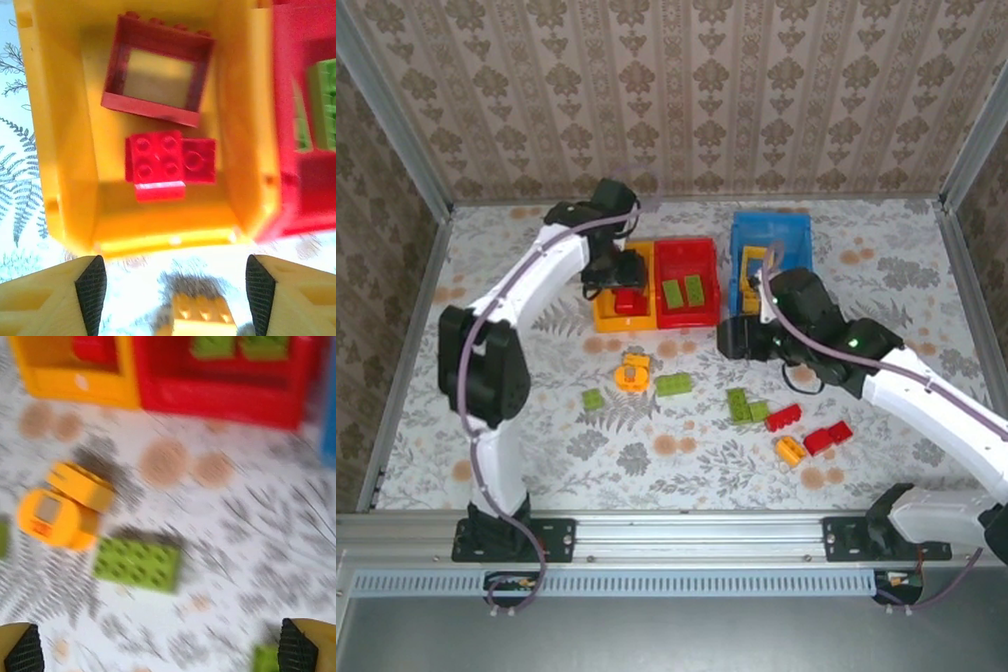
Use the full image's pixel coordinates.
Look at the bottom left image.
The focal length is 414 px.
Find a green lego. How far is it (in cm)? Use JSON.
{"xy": [139, 561], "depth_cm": 29.7}
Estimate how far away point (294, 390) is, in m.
0.255
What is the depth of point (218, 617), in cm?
28.5
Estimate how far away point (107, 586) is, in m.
0.324
